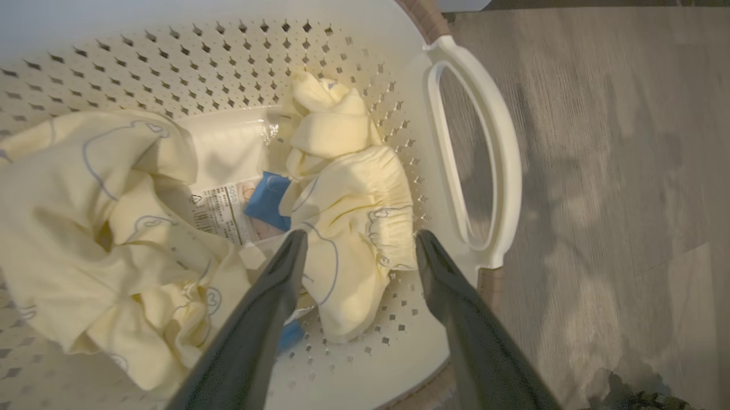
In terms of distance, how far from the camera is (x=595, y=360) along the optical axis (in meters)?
0.357

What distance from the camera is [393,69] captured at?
0.472 feet

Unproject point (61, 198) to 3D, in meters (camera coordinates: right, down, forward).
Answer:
(-0.163, -0.001, 0.143)

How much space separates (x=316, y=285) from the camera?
0.516 ft

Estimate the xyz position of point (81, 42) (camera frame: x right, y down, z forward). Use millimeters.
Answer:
(-148, -83, 137)

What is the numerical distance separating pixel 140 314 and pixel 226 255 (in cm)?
5.9

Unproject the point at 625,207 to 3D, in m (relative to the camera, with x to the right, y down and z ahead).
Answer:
(0.370, 0.011, 0.382)

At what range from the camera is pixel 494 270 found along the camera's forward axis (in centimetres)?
12.3

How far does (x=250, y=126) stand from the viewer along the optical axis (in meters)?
0.230

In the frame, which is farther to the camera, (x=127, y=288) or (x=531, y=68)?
(x=531, y=68)

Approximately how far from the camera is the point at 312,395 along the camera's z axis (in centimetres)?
14.7

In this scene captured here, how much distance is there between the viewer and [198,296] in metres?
0.180

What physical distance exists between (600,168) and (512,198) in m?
0.375

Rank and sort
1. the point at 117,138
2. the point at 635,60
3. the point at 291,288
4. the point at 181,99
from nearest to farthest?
1. the point at 291,288
2. the point at 117,138
3. the point at 181,99
4. the point at 635,60

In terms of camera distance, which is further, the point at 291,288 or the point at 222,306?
the point at 222,306

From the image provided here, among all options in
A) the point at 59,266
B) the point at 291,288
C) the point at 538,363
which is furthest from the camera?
the point at 538,363

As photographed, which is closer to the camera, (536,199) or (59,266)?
(59,266)

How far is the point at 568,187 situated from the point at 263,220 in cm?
36.5

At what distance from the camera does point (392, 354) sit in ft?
0.489

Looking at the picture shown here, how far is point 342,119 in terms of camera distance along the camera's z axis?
164mm

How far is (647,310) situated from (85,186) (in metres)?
0.648

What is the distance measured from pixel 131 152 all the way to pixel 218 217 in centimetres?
7.4

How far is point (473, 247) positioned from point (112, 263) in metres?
0.196
